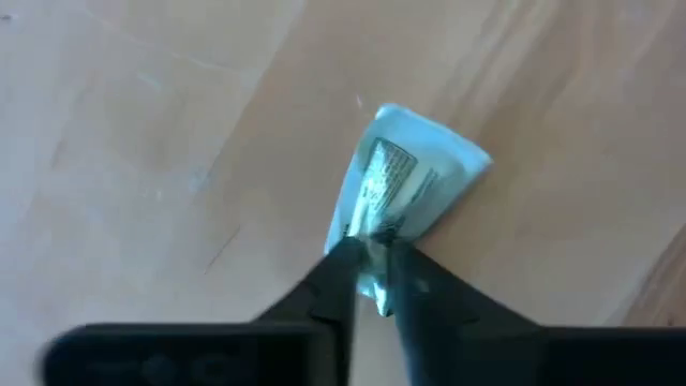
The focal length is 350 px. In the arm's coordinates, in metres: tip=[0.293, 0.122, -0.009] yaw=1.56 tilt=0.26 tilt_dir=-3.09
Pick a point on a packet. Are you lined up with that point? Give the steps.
Packet: at (402, 183)
Where the gripper would land: (377, 256)
Error right in the picture ~ 0.006 m
Error up in the picture ~ 0.024 m
Picture right, in the arm's axes = (cos(yaw), sin(yaw)) = (cos(1.56), sin(1.56)) = (0.011, 1.000)
Picture up, in the arm's axes = (-sin(yaw), cos(yaw)) = (-1.000, 0.011)
Move = error right * picture right + error up * picture up = 0.006 * (0.011, 1.000) + 0.024 * (-1.000, 0.011) = (-0.024, 0.006) m
Target = tip + move = (0.293, 0.122) + (-0.024, 0.006) = (0.269, 0.128) m
Distance to move = sqrt((-0.024)**2 + 0.006**2) = 0.025 m
Lined up (within 0.02 m)? 0.025 >= 0.02, so no
